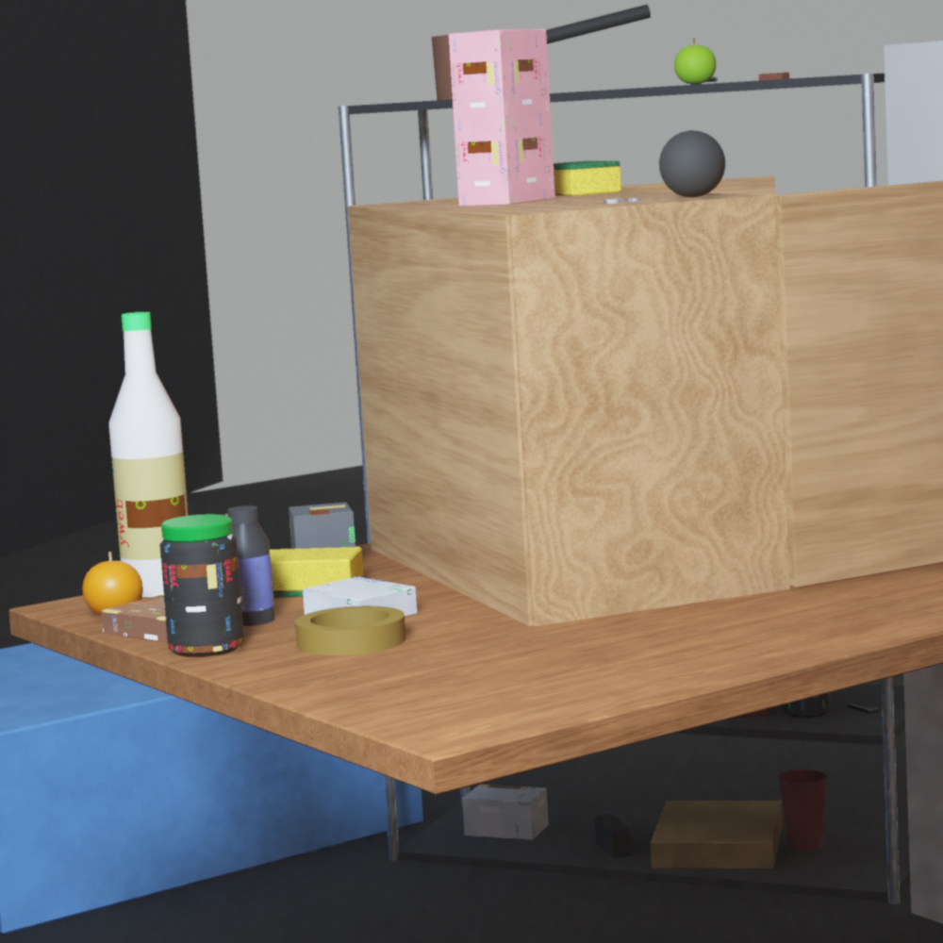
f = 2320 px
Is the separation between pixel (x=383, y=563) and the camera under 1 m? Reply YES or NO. NO
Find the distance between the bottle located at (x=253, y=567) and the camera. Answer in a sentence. The depth is 2.31 m.
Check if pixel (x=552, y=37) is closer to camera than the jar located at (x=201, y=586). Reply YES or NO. NO
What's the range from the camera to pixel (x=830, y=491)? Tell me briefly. Looks like 2.34 m.
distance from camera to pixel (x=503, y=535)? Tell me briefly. 2.29 m or so.
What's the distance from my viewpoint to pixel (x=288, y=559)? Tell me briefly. Around 2.45 m.
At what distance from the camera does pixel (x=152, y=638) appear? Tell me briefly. 2.28 m or so.
